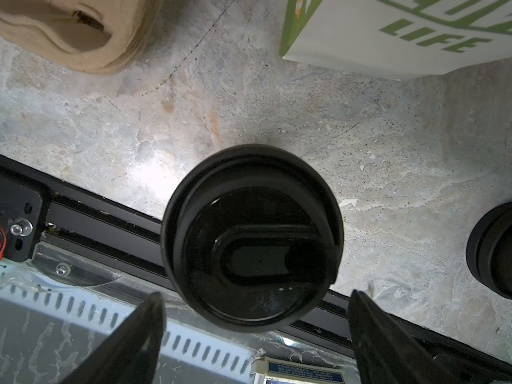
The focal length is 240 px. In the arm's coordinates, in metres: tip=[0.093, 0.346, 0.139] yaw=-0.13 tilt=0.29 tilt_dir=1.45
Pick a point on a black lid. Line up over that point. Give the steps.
Black lid: pixel (252, 223)
Going straight down, the gripper lands at: (253, 288)
Error right in the image ≈ 0.000 m
Error up in the image ≈ 0.028 m
Image right, in the arm's axes = (cos(yaw), sin(yaw)) = (cos(-0.13), sin(-0.13)) = (0.992, -0.130)
Image up, in the arm's axes = (-sin(yaw), cos(yaw)) = (0.130, 0.992)
Move = error right × image right + error up × image up = 0.000 × (0.992, -0.130) + 0.028 × (0.130, 0.992) = (0.004, 0.028) m
Target = tip + move = (0.093, 0.346) + (0.004, 0.028) = (0.097, 0.374) m
Length of the move = √(0.004² + 0.028²) = 0.028 m
Lined up to begin with (within 0.02 m)? 0.028 ≥ 0.02, so no
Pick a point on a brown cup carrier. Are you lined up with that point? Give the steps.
Brown cup carrier: pixel (76, 11)
Going straight down, the gripper lands at: (253, 288)
Error right in the image ≈ -0.130 m
Error up in the image ≈ 0.142 m
Image right, in the arm's axes = (cos(yaw), sin(yaw)) = (cos(-0.13), sin(-0.13)) = (0.992, -0.130)
Image up, in the arm's axes = (-sin(yaw), cos(yaw)) = (0.130, 0.992)
Move = error right × image right + error up × image up = -0.130 × (0.992, -0.130) + 0.142 × (0.130, 0.992) = (-0.110, 0.158) m
Target = tip + move = (0.093, 0.346) + (-0.110, 0.158) = (-0.017, 0.504) m
Length of the move = √((-0.110)² + 0.158²) = 0.193 m
Lined up (within 0.02 m)? 0.193 ≥ 0.02, so no
